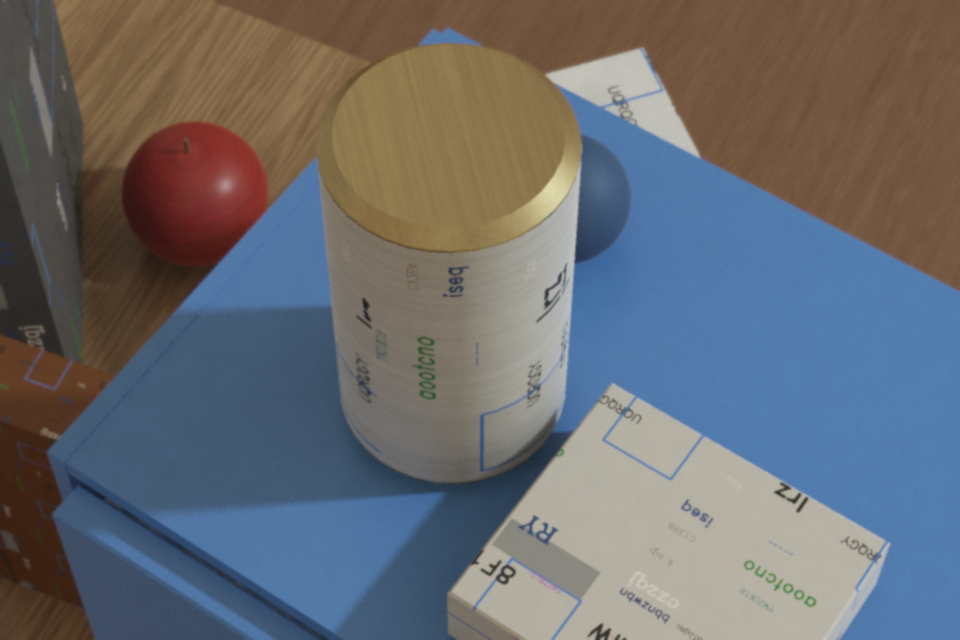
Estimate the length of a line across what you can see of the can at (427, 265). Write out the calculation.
True span: about 6.4 cm
Edge pixels: (329, 275), (574, 251)
Span in the image = sqrt((574 - 329)^2 + (275 - 251)^2) = 246 px
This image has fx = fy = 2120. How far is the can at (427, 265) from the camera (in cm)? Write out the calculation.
Depth = focal length * true span / span in the image = 2120 * 6.4 / 246 = 55.2 cm
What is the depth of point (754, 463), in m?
0.613
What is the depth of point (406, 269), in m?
0.519
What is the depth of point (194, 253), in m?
1.116
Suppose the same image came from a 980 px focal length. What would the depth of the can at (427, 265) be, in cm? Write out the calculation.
Depth = focal length * true span / span in the image = 980 * 6.4 / 246 = 25.5 cm
